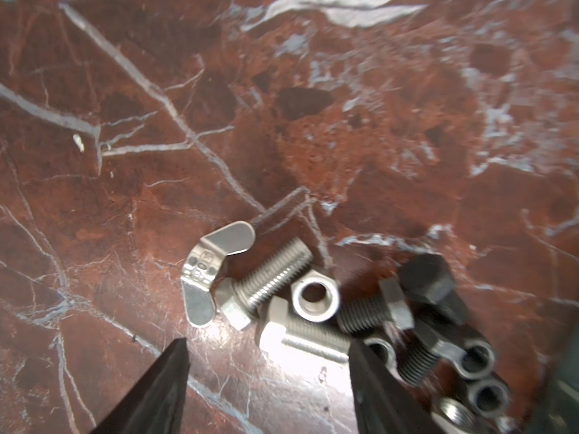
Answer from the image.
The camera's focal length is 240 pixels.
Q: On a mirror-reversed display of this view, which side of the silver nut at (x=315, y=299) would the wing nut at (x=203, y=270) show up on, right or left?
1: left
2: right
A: 2
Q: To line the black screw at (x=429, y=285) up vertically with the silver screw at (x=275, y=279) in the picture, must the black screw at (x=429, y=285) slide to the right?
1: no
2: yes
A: 1
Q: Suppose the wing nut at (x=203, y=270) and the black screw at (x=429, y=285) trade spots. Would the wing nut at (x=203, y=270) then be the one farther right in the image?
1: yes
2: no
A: 1
